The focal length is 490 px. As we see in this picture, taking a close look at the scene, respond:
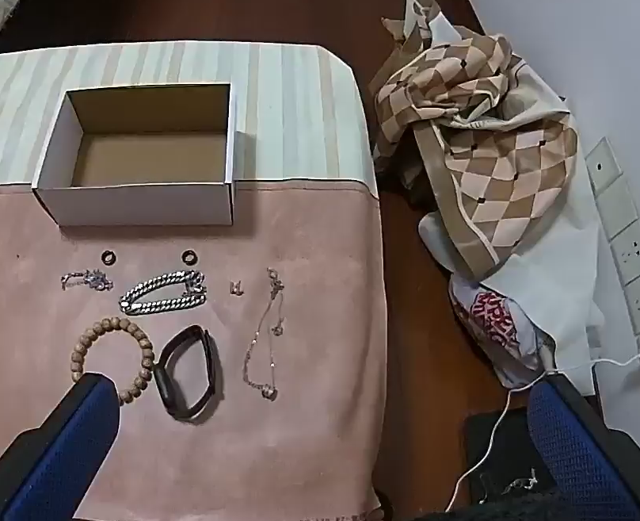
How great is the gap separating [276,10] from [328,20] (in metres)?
0.15

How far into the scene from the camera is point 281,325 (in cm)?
42.7

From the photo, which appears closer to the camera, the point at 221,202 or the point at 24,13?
the point at 221,202

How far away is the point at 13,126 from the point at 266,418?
0.44m

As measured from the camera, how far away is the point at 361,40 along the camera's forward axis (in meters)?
1.26

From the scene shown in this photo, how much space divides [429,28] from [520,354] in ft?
2.30

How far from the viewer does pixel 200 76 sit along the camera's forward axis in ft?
1.77

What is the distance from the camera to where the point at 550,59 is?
931mm

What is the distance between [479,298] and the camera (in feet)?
2.62

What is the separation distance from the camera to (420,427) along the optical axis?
0.83 m

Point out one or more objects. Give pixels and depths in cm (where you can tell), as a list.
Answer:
- black wristband (189, 371): 39.9 cm
- white cable (615, 362)
- thick silver chain bracelet (163, 292)
- thin silver chain (88, 282)
- wooden bead bracelet (118, 359)
- thin rose-gold necklace (266, 342)

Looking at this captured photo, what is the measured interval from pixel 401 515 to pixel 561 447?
2.566 feet

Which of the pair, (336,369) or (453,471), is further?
(453,471)

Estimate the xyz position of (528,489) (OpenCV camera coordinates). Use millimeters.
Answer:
(380, 423, 768)

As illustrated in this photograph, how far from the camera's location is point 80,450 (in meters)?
0.09

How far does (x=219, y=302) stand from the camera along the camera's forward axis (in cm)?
42.9

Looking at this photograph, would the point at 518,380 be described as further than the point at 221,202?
Yes

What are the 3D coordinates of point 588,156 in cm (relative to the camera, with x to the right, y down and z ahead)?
(51.8, -19.5, 82.4)
